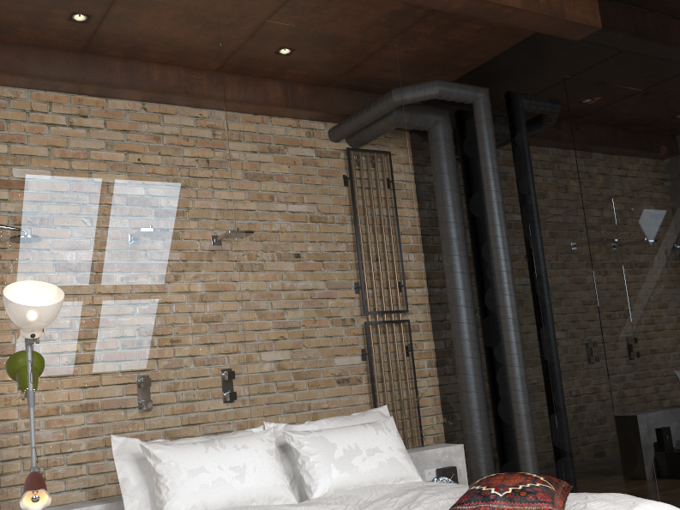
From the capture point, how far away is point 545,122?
5.57m

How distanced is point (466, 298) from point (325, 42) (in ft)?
7.33

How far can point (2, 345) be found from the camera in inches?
149

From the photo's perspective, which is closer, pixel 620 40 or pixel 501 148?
pixel 620 40

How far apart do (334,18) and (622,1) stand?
6.15 ft

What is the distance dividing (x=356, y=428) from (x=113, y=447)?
1.31m

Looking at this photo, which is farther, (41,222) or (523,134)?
(523,134)

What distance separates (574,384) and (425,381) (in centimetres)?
107

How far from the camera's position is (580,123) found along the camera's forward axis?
17.4ft

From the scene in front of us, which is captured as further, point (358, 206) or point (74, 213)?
point (358, 206)

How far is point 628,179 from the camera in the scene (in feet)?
16.3

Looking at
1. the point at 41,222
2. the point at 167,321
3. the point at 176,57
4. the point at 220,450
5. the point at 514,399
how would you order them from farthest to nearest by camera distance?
the point at 514,399
the point at 176,57
the point at 167,321
the point at 41,222
the point at 220,450

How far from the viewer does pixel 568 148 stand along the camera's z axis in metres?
5.39

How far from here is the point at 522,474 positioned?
3.16m

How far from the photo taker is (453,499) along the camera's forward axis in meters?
3.37

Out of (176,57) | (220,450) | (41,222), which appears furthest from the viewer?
(176,57)

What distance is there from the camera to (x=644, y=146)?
4.88 metres

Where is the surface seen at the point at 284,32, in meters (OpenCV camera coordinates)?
(-0.37, -1.48, 5.09)

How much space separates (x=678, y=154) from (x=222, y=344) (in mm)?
2981

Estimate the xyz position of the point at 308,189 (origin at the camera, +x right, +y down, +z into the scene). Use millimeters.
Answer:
(-207, -423, 4951)

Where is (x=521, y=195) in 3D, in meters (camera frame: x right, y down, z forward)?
(1.37, -0.45, 5.76)

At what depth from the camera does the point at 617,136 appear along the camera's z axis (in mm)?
5051

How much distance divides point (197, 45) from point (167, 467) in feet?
8.47
